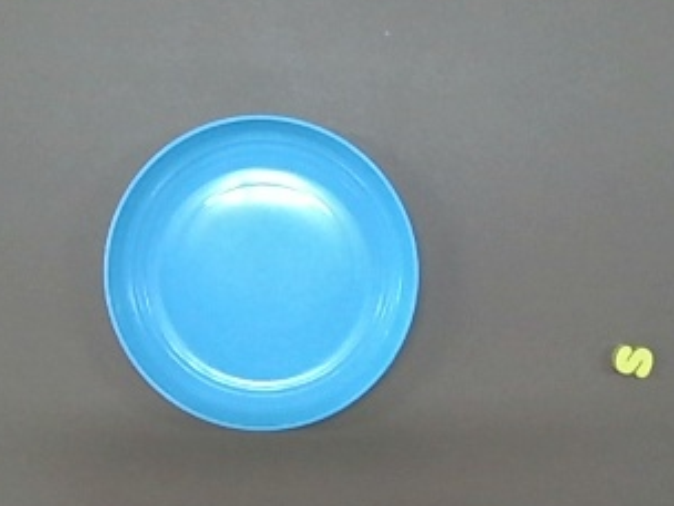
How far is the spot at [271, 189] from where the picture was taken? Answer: around 0.554 m
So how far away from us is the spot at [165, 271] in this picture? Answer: around 0.550 m
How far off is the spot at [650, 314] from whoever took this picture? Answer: around 0.572 m
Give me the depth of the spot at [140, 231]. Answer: around 0.543 m
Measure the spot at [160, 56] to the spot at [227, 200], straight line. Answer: around 0.102 m
